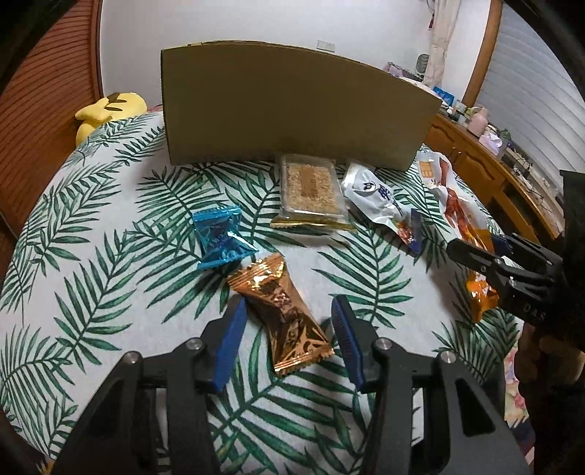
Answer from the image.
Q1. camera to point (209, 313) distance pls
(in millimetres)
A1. 121

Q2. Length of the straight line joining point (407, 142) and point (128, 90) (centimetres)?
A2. 214.2

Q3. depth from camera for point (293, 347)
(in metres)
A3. 0.109

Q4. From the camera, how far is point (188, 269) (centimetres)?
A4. 13.6

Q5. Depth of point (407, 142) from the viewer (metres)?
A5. 0.240

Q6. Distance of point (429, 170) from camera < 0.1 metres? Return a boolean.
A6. False

